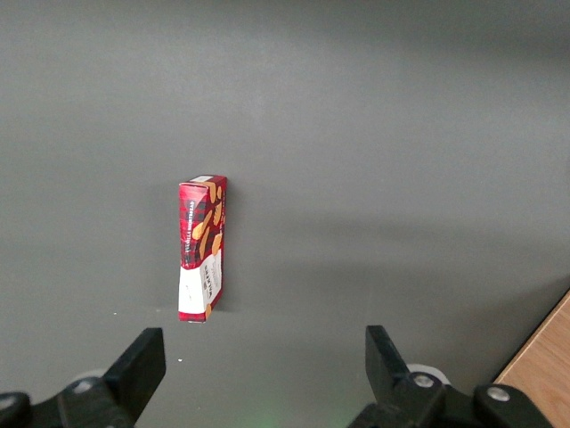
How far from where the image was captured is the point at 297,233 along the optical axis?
0.551 metres

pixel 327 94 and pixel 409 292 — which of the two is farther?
pixel 409 292

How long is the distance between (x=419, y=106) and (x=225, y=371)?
547mm

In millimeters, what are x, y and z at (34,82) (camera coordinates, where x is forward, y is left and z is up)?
(497, 367, 197)

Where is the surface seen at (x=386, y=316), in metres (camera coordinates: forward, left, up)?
(0.599, -0.173, -0.169)

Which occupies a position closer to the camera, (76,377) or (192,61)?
(192,61)

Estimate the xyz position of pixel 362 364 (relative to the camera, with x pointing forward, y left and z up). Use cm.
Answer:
(65.6, -14.4, -27.7)

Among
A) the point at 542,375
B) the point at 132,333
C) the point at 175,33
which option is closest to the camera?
the point at 175,33

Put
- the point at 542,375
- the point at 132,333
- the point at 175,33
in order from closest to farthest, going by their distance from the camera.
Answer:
1. the point at 175,33
2. the point at 542,375
3. the point at 132,333

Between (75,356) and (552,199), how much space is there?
2.767ft

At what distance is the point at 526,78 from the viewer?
19.12 inches

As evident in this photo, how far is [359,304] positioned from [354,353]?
0.117 meters

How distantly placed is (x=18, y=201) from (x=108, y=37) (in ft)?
0.957

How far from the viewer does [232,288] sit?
57.8cm

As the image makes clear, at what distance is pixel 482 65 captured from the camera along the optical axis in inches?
18.97

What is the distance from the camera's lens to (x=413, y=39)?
0.474 meters

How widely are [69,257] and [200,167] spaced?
27.0cm

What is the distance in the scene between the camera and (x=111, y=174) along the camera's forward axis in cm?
52.8

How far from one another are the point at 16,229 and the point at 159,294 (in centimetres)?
24.9

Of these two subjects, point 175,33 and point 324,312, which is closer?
point 175,33

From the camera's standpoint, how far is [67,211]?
0.544m

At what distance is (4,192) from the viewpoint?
0.493 meters

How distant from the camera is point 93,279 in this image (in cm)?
57.3
